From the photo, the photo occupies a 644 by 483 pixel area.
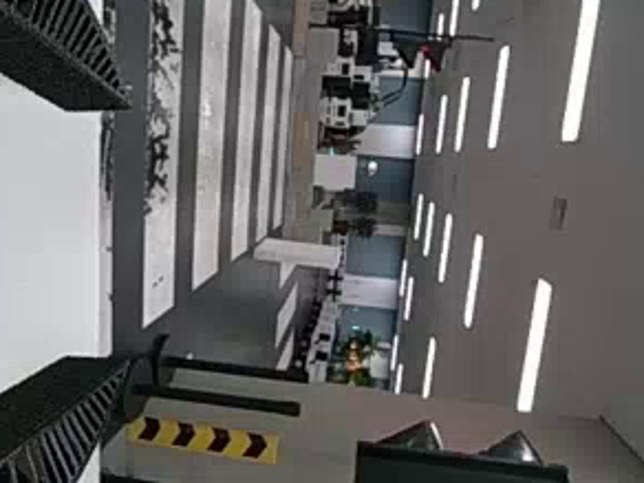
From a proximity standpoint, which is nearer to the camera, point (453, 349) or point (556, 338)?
point (556, 338)

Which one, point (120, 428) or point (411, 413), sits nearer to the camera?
point (120, 428)

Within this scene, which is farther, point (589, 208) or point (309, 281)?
point (309, 281)

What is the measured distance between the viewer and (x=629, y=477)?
2439mm

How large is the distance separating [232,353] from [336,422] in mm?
2036

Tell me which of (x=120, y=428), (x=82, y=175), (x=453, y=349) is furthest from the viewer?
(x=453, y=349)

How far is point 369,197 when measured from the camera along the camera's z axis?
40.535 ft

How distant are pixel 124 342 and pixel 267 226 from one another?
331.9 cm

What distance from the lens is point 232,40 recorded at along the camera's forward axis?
354.0 cm

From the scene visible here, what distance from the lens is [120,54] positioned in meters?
2.015

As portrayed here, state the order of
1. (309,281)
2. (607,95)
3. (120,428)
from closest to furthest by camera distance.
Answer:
(120,428)
(607,95)
(309,281)

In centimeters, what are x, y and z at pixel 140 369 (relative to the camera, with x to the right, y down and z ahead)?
(-94.9, 66.8, 245.7)

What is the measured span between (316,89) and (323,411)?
592.8 cm

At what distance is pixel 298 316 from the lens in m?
9.708

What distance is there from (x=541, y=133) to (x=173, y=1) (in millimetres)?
3533

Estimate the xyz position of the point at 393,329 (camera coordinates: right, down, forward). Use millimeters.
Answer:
(1842, 2287, 12534)

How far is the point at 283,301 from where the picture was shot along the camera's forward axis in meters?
7.316

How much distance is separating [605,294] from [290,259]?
3.004 metres

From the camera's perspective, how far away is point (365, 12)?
8326 millimetres

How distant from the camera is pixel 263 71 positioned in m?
4.633

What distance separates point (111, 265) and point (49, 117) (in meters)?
1.761

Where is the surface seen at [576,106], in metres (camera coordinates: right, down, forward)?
(1.995, -1.058, 3.807)

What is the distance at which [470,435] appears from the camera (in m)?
2.691
